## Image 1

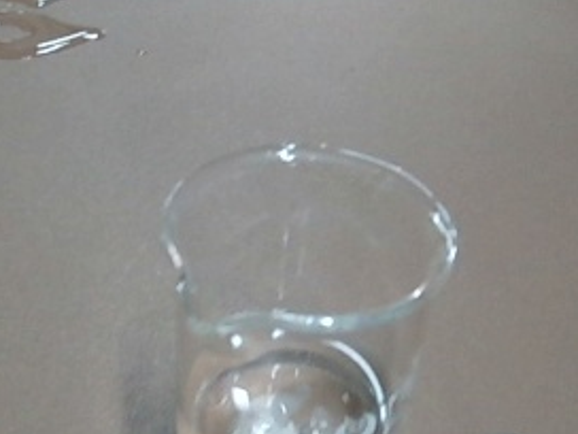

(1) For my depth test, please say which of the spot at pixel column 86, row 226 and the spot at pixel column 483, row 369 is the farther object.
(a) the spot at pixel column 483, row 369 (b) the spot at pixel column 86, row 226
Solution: b
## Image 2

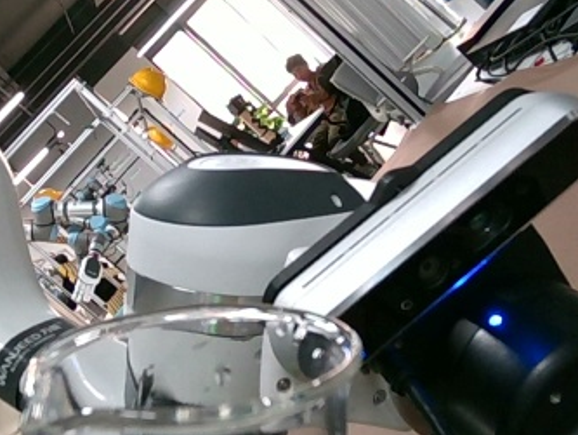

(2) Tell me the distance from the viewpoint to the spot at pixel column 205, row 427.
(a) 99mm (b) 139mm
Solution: a
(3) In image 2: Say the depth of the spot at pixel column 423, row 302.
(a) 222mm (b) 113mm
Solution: a
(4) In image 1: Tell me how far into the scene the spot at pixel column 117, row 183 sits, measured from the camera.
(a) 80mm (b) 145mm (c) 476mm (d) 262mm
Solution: d
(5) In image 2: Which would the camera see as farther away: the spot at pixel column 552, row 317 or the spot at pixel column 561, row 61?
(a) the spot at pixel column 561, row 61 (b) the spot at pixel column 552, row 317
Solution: a
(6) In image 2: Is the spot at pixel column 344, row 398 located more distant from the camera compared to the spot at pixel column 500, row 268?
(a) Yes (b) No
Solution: b
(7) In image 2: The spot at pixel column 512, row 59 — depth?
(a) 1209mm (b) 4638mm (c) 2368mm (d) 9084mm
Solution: a
